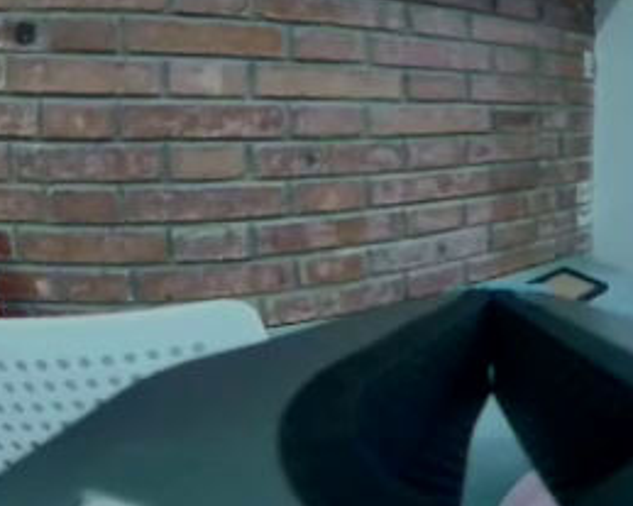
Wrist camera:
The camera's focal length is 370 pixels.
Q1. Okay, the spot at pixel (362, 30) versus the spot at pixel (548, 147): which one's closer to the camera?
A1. The spot at pixel (362, 30)

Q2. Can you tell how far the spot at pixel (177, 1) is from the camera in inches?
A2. 18.7 in

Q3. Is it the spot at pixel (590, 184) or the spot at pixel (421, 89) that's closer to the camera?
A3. The spot at pixel (421, 89)

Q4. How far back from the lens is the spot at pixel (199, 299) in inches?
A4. 24.8 in

